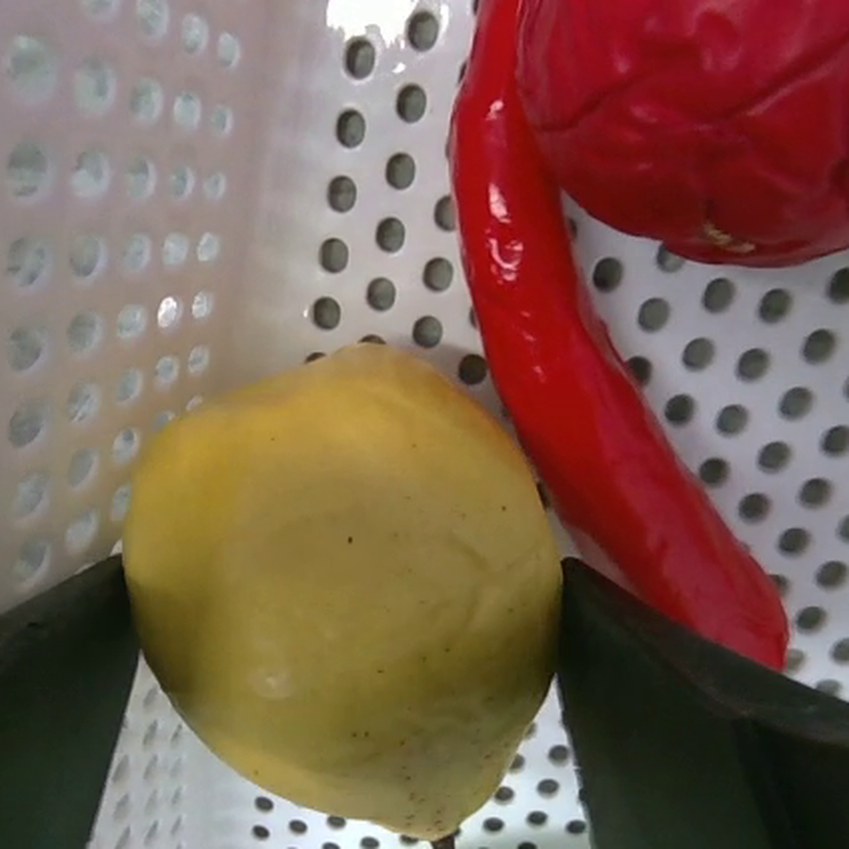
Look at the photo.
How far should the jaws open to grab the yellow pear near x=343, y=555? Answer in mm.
65 millimeters

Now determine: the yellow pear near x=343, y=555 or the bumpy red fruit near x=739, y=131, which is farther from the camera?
the yellow pear

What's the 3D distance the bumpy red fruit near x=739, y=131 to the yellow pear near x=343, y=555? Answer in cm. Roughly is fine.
7 centimeters

